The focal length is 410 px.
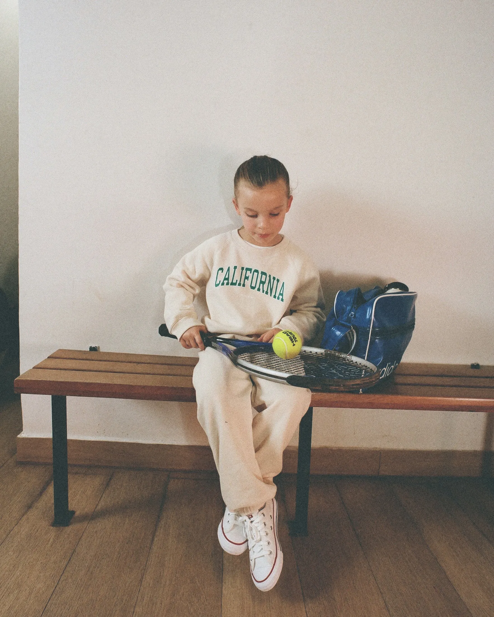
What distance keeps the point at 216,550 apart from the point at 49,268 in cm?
123

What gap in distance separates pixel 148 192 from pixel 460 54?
1300mm

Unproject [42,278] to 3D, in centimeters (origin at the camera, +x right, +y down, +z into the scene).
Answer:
(-83, -12, 168)

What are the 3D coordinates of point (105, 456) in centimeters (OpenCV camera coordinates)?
(-60, 63, 176)

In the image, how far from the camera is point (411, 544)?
4.60ft

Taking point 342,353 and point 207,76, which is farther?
point 207,76

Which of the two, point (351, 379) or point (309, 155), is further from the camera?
point (309, 155)

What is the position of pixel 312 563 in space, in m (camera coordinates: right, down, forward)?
(0.21, 0.81, 1.30)

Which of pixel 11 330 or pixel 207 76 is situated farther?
pixel 11 330

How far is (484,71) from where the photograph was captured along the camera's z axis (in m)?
1.57

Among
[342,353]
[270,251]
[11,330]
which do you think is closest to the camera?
[342,353]

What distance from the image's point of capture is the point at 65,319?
1.71 metres

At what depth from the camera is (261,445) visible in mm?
1289

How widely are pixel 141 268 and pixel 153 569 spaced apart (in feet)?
3.46

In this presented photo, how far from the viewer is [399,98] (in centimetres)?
157

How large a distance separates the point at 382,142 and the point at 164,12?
0.94 metres

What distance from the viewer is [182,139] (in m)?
1.58

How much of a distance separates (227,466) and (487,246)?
1.37 meters

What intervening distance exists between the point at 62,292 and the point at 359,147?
4.34ft

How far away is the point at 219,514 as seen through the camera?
150 centimetres

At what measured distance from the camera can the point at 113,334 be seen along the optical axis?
5.64 feet

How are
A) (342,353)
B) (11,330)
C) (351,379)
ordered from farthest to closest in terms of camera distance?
(11,330)
(342,353)
(351,379)

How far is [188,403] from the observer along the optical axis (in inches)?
68.8
